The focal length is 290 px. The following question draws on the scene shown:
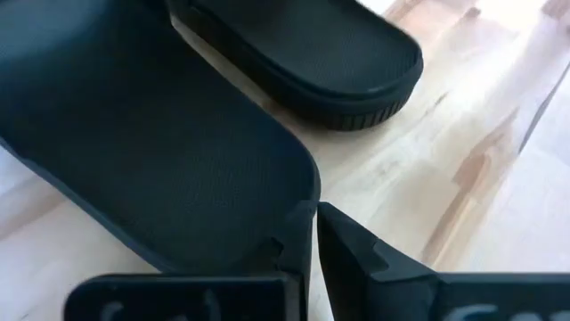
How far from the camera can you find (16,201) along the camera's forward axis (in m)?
0.13

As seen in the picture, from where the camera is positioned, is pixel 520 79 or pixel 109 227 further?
pixel 520 79

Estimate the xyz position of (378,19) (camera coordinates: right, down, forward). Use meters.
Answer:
(0.058, -0.092, 0.181)

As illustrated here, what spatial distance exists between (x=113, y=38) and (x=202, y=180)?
9.8 centimetres

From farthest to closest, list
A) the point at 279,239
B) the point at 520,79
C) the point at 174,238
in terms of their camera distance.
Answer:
the point at 520,79, the point at 174,238, the point at 279,239

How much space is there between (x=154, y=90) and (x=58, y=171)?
5.5 centimetres

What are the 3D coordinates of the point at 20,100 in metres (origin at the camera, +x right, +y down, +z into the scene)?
(-0.120, -0.029, 0.129)

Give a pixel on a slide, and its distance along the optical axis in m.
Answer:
[160, 152], 0.126 m

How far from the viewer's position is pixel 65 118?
12.8cm

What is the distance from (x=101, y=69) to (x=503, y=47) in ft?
0.94

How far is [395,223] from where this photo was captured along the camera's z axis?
146mm

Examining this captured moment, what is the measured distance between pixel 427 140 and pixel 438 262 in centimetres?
7.3

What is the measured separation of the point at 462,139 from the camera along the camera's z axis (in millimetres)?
179

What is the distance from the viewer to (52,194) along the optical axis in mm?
135

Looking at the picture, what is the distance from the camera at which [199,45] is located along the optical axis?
0.614ft

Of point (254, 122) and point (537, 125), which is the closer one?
point (254, 122)

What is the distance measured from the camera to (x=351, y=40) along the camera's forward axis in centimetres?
16.9

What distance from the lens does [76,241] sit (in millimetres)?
126
